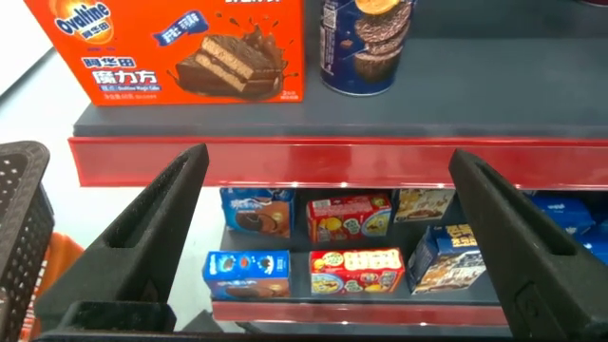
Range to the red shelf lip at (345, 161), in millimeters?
232 mm.
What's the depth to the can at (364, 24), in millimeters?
209 mm.
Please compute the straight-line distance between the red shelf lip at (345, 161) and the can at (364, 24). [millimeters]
95 mm.
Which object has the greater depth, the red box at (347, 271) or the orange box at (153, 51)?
The red box.
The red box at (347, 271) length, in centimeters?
14.5 cm.
